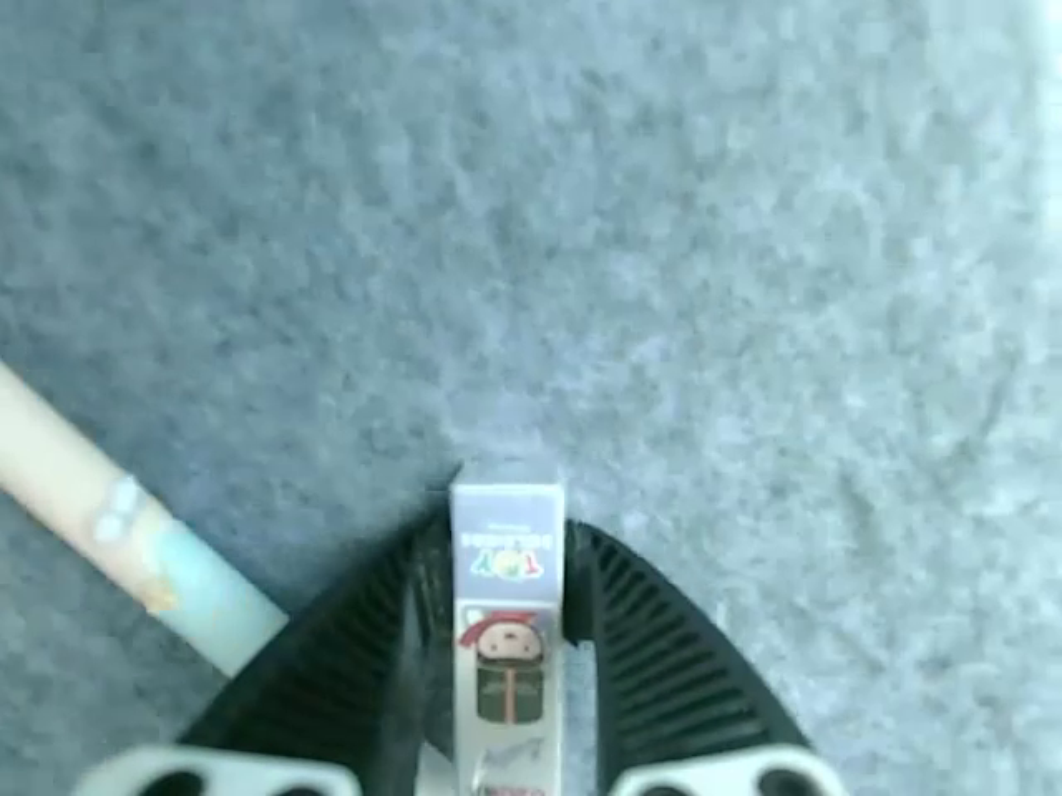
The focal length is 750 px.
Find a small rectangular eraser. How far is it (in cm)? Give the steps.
Location: (506, 581)
Edge pixels: (453, 635), (560, 635)
Size in the image = 560 - 453 = 107 px
True size ≈ 1.6 cm
Depth = focal length × true size / size in the image = 750 × 1.6 / 107 = 11.2 cm
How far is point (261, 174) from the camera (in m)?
0.102
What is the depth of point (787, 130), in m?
0.100
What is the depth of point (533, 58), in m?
0.097
